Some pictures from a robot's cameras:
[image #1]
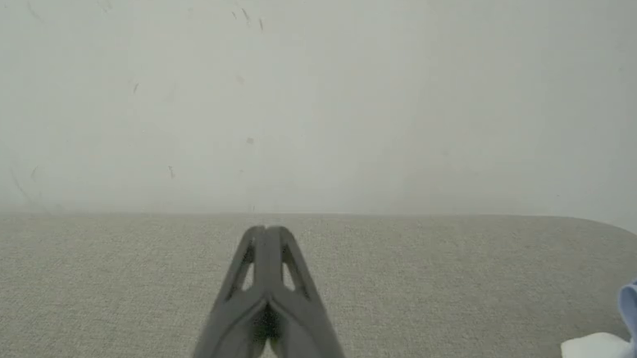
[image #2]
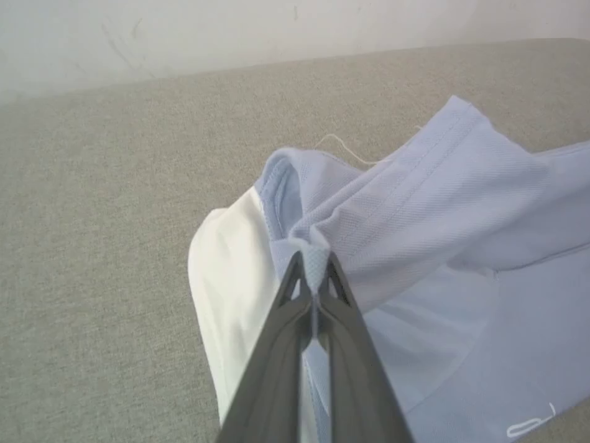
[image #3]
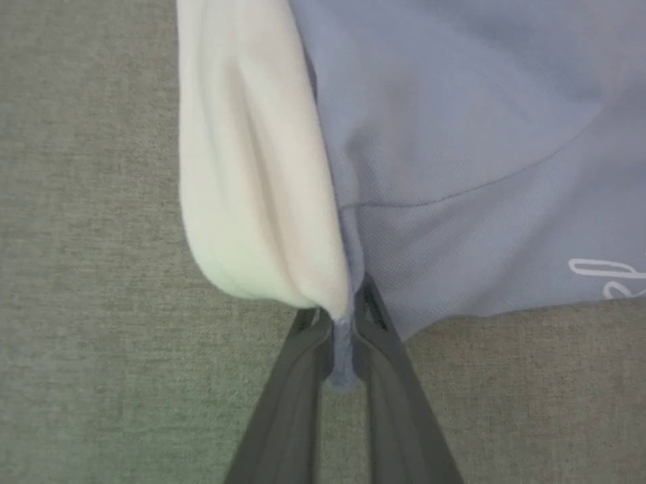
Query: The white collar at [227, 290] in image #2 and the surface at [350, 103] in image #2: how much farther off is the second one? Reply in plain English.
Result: Relative to the white collar at [227, 290] in image #2, the surface at [350, 103] in image #2 is further back by 12.5 cm.
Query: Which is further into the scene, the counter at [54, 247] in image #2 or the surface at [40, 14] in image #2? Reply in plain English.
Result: Given the counter at [54, 247] in image #2 and the surface at [40, 14] in image #2, the farther one from the lens is the surface at [40, 14] in image #2.
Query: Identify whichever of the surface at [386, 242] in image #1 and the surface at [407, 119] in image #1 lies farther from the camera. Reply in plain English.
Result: Ranking the surface at [386, 242] in image #1 and the surface at [407, 119] in image #1 by depth, the farther comes out as the surface at [407, 119] in image #1.
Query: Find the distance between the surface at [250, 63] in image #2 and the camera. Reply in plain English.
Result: The estimated depth of the surface at [250, 63] in image #2 from the camera is 52.0 cm.
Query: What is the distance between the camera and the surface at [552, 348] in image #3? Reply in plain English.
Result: The depth of the surface at [552, 348] in image #3 is 11.7 cm.
